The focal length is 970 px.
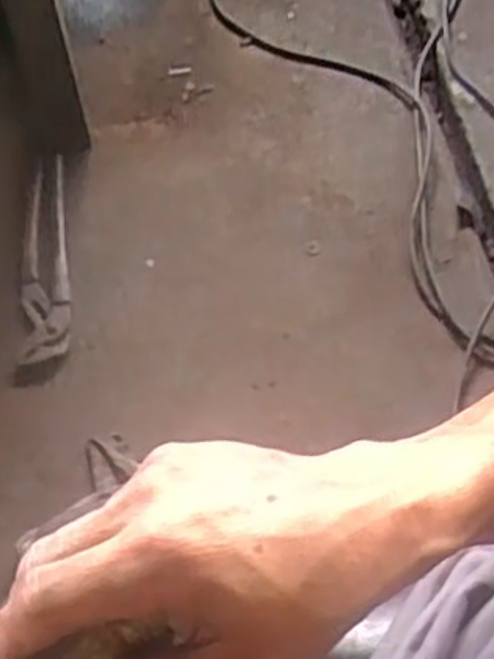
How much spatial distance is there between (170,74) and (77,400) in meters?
0.399

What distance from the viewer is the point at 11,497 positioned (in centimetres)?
80.6

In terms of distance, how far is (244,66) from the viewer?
1.068 m

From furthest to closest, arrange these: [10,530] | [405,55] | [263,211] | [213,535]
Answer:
[405,55], [263,211], [10,530], [213,535]

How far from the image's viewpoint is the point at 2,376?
2.807ft

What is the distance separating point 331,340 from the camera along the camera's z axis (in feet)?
2.936

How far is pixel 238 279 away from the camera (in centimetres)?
92.9

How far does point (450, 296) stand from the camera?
906mm

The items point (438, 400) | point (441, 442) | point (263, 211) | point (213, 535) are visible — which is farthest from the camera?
point (263, 211)

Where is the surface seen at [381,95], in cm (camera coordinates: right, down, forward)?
(14.2, -24.7, 105.1)

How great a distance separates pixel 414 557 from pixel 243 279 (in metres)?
0.637

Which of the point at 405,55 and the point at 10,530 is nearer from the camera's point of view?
the point at 10,530

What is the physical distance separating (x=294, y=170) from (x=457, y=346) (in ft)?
0.819

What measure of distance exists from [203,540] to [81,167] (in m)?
0.765

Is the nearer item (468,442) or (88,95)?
(468,442)

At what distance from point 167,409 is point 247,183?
0.870 feet

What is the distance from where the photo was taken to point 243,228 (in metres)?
0.964

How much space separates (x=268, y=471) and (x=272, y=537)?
0.096 feet

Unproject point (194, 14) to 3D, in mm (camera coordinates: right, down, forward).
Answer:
(-59, -346, 1101)

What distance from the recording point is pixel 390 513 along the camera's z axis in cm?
30.5

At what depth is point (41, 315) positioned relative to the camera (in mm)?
894

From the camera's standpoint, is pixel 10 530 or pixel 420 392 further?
pixel 420 392

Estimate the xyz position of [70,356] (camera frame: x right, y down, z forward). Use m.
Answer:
(-0.160, 0.025, 0.875)
